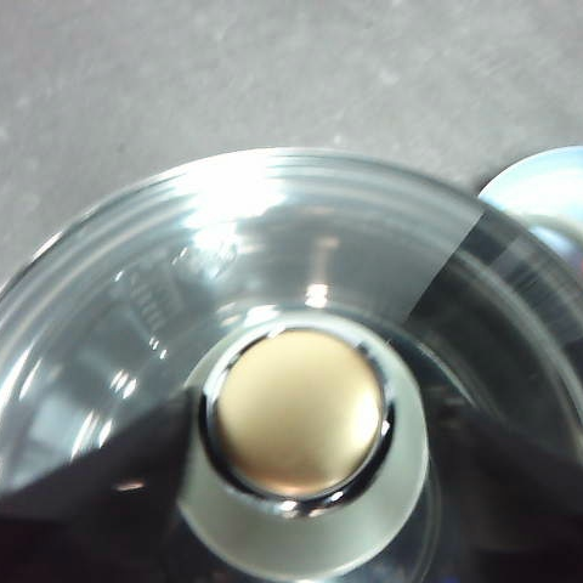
How far is the fingertip position from the knob at (298, 414) in millimeters? A rough figure will do.
10mm

